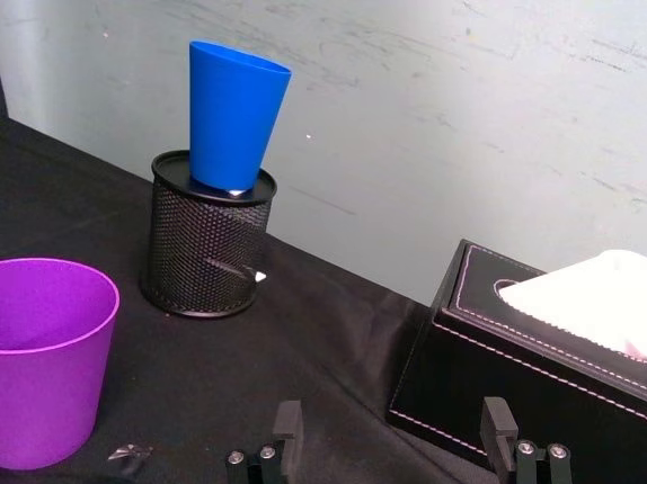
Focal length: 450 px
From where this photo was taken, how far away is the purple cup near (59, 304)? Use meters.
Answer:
Maybe 0.210 meters.
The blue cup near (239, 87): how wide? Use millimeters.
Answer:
I'd put it at 51 millimeters.
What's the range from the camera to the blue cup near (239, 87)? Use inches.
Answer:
The camera is 10.2 inches from the blue cup near (239, 87).
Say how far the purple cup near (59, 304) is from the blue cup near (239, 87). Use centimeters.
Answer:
About 15.2 centimeters.
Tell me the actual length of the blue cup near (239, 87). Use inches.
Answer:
around 3.7 inches
